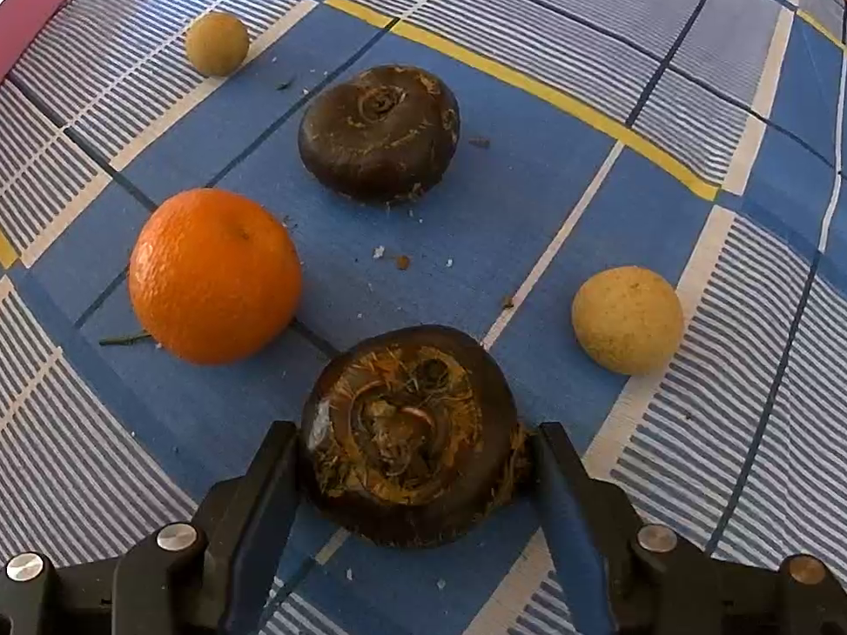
1. From the camera's view, is it untrue that the dark fruit near (x=380, y=133) is not to the right of the orange near (x=216, y=267)?
A. no
B. yes
B
2. A point one quarter of the way from the orange near (x=216, y=267) toward the dark fruit near (x=380, y=133) lies on which side of the orange near (x=216, y=267), left or right?
A. right
B. left
A
3. Which half of the photo should I crop off to remove the pale yellow round fruit near (x=216, y=39), right or left?
A. left
B. right
A
4. Would it be incorrect to say the pale yellow round fruit near (x=216, y=39) sits farther from the lens than the orange near (x=216, y=267)?
A. yes
B. no
B
5. If the camera faces along -z, as in OpenGL, which would have the larger z coordinate, the pale yellow round fruit near (x=216, y=39) or the orange near (x=216, y=267)?
A. the pale yellow round fruit
B. the orange
B
6. Taking the top-left corner as the origin, which would have the minimum y pixel coordinate, the dark fruit near (x=380, y=133) or the orange near (x=216, y=267)?
A. the orange
B. the dark fruit
B
